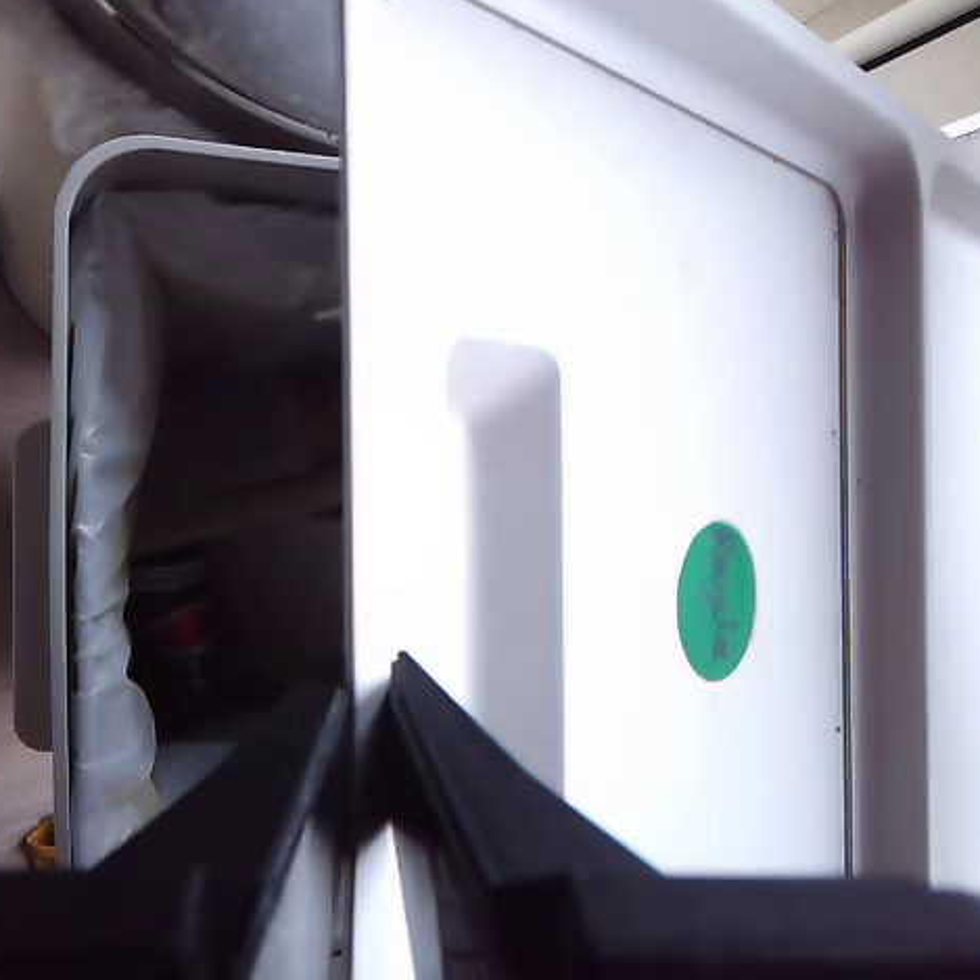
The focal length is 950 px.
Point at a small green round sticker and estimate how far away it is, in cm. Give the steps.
Position in the image: (713, 602)
Opposite edges: (716, 521), (716, 680)
Span in pixels = 680 − 521 = 159 px
True span ≈ 3.6 cm
Depth = focal length × true span / span in pixels = 950 × 3.6 / 159 = 21.5 cm
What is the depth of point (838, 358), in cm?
24.8
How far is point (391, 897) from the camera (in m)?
0.116
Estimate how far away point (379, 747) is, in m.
0.116
